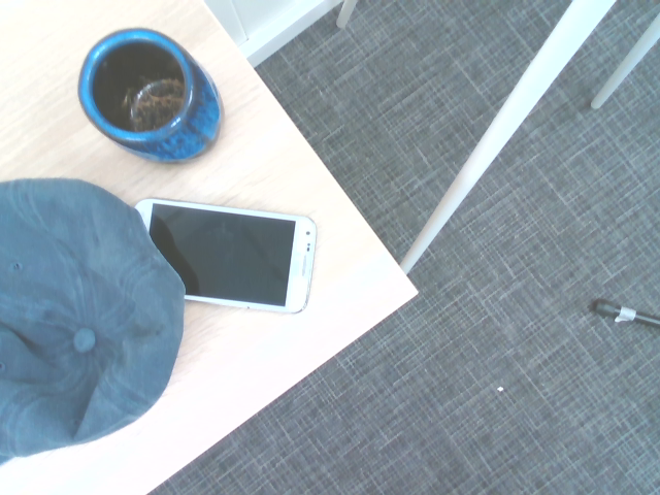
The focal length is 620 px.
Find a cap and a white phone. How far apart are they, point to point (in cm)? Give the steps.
Cap: pixel (72, 330), depth ≈ 42.9 cm
White phone: pixel (232, 253), depth ≈ 42.8 cm
Offset across the image ≈ 12.0 cm
Depth offset = 42.9 - 42.8 = 0.1 cm
Total distance = sqrt(offset across the image^2 + depth offset^2) = sqrt(12.0^2 + 0.1^2) = 12.0 cm
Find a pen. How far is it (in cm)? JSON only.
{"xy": [624, 315], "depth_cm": 110.7}
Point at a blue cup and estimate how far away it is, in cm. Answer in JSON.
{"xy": [150, 93], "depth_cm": 40.4}
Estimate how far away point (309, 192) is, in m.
0.435
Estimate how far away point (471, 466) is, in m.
1.107
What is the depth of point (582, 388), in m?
1.114
